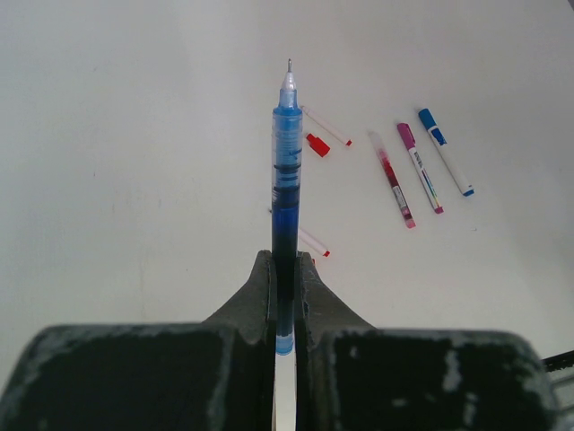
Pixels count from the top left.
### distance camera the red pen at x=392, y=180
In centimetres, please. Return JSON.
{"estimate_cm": 46.9}

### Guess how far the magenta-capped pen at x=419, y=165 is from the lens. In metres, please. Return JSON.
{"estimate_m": 0.486}

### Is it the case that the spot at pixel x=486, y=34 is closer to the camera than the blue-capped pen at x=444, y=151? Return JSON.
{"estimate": false}

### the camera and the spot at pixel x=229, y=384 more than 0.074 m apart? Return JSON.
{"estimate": false}

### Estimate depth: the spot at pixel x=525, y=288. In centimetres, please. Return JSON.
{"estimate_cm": 46.7}

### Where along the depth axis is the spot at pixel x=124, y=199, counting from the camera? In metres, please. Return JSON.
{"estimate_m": 0.384}

